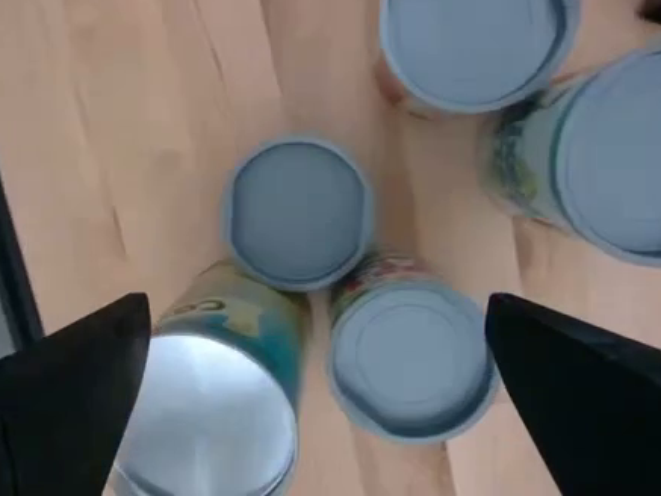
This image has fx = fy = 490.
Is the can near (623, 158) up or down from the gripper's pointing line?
up
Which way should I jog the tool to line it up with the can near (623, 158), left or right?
right
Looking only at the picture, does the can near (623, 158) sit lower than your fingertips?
no
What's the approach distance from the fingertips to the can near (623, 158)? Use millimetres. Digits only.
47
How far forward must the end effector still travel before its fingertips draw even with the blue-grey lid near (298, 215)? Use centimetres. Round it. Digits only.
10
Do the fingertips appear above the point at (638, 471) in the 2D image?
yes
